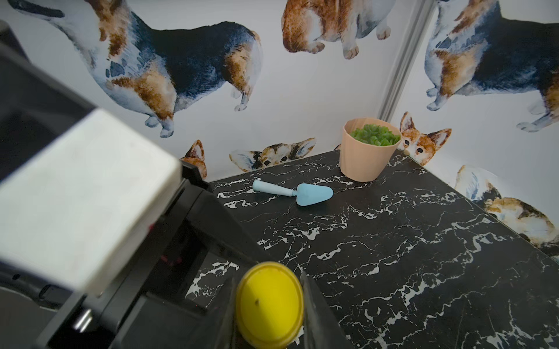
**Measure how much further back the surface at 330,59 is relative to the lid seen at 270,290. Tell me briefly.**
My estimate is 414 millimeters.

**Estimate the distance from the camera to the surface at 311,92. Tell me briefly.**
It's about 534 millimeters away.

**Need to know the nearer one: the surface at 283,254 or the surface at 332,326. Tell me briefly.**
The surface at 332,326, I think.

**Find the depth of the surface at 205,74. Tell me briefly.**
The depth is 426 millimeters.

